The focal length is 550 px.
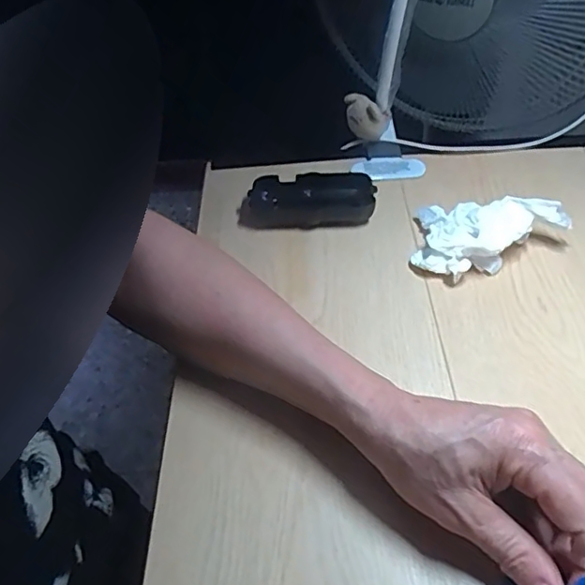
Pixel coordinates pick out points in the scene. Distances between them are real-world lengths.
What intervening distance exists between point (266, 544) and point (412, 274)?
0.242 metres

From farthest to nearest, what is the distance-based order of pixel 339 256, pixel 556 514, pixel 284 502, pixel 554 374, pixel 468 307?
pixel 339 256
pixel 468 307
pixel 554 374
pixel 284 502
pixel 556 514

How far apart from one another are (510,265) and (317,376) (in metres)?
0.226

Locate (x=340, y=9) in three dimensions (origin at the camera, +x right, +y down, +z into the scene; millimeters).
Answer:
(68, -397, 779)

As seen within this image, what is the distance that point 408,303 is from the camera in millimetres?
437

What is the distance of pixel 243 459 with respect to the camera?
35.2 cm

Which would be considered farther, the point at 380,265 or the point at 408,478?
the point at 380,265

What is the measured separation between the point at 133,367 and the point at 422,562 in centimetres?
111.5

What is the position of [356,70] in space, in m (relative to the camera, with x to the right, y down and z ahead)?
(0.094, -0.326, 0.815)

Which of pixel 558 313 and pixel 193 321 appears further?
pixel 558 313

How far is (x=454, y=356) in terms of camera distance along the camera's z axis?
39.9 centimetres

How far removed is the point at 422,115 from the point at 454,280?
1.578ft

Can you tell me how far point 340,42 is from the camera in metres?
0.818

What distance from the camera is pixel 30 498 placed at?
301 mm

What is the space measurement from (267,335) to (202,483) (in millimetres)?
100

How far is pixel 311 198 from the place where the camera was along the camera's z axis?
0.520 meters

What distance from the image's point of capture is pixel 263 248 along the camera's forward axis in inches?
19.32

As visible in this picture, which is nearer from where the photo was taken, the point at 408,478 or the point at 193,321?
the point at 408,478

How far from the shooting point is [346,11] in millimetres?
774

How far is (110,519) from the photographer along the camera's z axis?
44.2 cm

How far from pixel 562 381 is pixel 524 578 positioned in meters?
0.150

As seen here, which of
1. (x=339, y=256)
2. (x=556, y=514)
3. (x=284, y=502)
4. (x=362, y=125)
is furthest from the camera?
(x=362, y=125)

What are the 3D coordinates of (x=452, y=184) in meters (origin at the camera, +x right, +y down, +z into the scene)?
(0.153, -0.104, 0.531)
